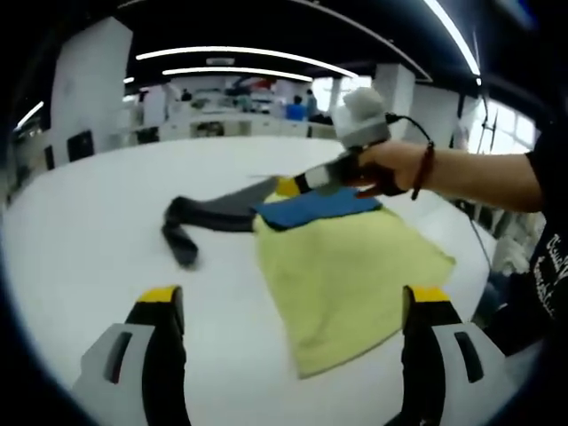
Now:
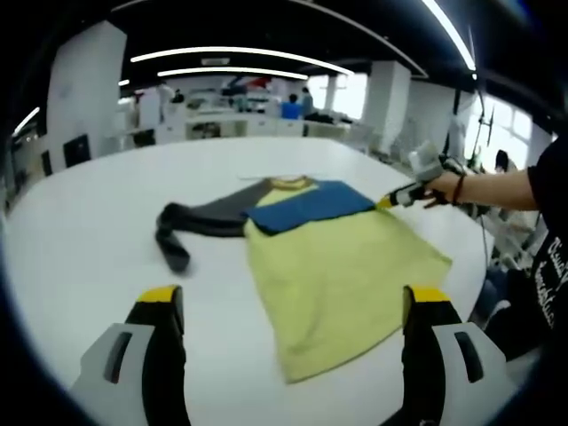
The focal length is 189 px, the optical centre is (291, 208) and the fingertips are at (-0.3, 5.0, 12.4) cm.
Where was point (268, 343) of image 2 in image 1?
[278, 337]
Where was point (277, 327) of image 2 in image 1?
[287, 321]
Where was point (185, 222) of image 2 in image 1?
[193, 216]
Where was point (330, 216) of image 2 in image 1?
[338, 214]
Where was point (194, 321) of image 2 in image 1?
[203, 314]
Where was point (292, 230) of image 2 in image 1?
[300, 226]
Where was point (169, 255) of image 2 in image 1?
[176, 248]
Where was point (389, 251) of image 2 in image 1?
[394, 251]
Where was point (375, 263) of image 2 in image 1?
[382, 261]
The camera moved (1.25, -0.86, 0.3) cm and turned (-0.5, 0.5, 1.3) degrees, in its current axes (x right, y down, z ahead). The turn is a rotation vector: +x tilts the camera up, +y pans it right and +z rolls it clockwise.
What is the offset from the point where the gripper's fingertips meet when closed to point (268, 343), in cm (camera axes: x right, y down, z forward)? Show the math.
In image 1: (278, 337)
Lens distortion: too large to triangulate
Estimated depth ≈ 16.2 cm
Right of the camera ≈ -2.4 cm
Down from the camera ≈ 14.2 cm
From the fingertips = (right, down, depth) - fingertips = (-2.4, 14.2, 16.2) - (-0.3, 5.0, 12.4) = (-2.1, 9.2, 3.8) cm
Is that point where the fingertips would close? no
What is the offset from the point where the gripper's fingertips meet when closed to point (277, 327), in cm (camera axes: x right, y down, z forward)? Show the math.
In image 1: (287, 321)
Lens distortion: too large to triangulate
Estimated depth ≈ 18.0 cm
Right of the camera ≈ -1.6 cm
Down from the camera ≈ 13.1 cm
From the fingertips = (right, down, depth) - fingertips = (-1.6, 13.1, 18.0) - (-0.3, 5.0, 12.4) = (-1.3, 8.1, 5.6) cm
Is that point where the fingertips would close? no
